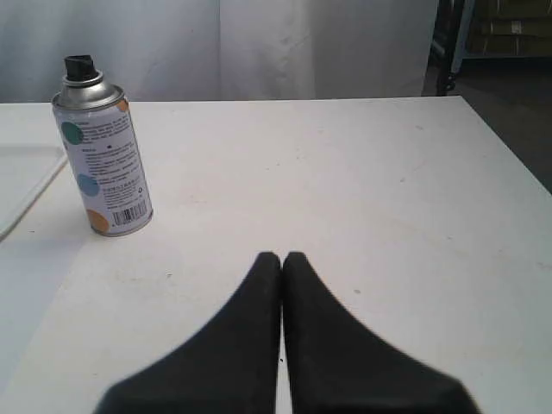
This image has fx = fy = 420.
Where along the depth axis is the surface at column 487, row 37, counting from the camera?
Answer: 288.1cm
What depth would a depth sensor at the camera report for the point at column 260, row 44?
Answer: 79.6cm
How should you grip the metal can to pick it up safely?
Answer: Close your fingers gently around the middle of its body, keeping clear of the black top and not squeezing hard enough to dent it.
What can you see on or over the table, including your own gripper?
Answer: A spray can, a white object at the left edge, and dark gripper fingers
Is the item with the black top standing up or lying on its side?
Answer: Standing upright
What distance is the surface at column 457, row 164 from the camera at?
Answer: 51.8cm
